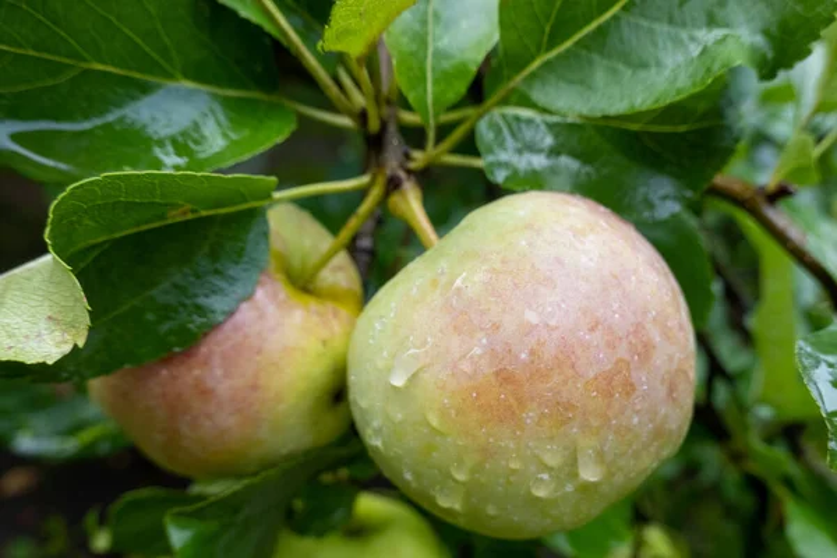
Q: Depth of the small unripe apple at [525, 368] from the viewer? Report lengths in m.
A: roughly 0.207 m
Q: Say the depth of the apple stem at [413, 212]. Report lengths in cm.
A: roughly 24.2 cm
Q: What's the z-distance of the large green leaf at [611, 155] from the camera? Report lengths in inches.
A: roughly 9.6 in
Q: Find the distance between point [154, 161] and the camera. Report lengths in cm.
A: roughly 23.5 cm
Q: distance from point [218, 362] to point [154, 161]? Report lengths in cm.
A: roughly 4.2 cm
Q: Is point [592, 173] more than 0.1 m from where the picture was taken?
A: yes
